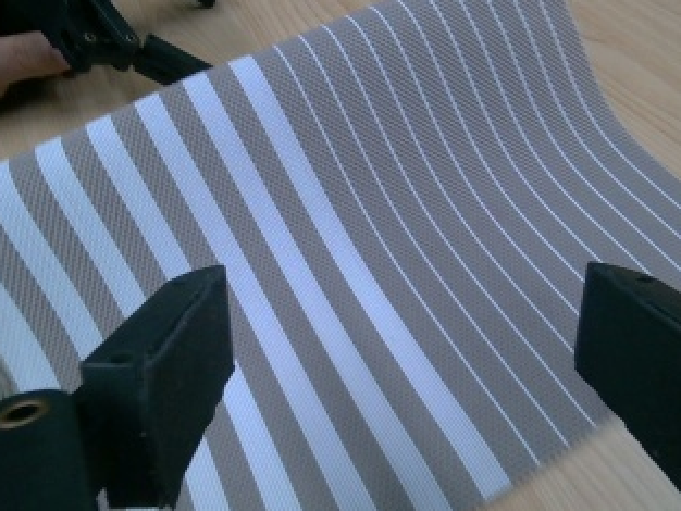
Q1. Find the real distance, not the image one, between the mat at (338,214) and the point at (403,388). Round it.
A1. 3 inches.

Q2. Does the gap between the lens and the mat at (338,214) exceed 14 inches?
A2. No.

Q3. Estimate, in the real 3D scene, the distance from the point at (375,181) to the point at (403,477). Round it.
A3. 5 inches.

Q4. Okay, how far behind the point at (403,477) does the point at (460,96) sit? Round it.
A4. 3 inches.

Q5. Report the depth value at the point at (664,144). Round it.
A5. 9 inches.

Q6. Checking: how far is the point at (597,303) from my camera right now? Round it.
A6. 4 inches.

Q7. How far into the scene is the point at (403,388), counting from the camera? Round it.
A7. 7 inches.

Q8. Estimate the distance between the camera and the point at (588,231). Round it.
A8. 8 inches.

